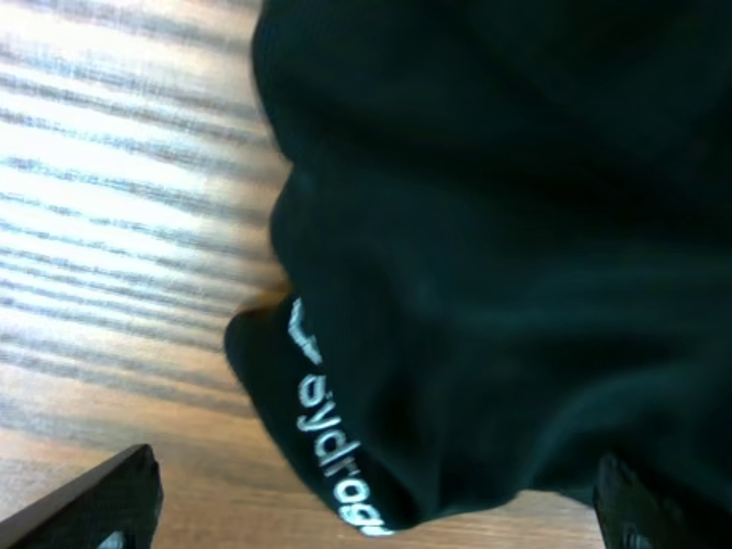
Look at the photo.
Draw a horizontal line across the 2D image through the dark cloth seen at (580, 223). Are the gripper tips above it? No.
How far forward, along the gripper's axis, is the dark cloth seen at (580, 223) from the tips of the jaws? The dark cloth seen at (580, 223) is 23 mm ahead.
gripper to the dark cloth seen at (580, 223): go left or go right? Easy: right.
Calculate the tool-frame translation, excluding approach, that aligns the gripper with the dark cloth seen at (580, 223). In the gripper's frame, pointing the fingers straight at the dark cloth seen at (580, 223) calls for a shift of 39 mm to the right and 40 mm up.
